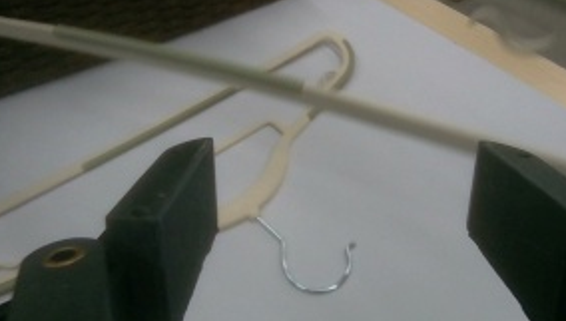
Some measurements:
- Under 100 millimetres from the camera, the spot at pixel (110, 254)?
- yes
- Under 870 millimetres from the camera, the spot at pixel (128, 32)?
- yes
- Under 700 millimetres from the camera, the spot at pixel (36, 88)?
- yes
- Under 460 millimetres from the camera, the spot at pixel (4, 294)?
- yes
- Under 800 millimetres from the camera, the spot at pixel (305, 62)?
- yes
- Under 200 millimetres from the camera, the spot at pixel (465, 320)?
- no
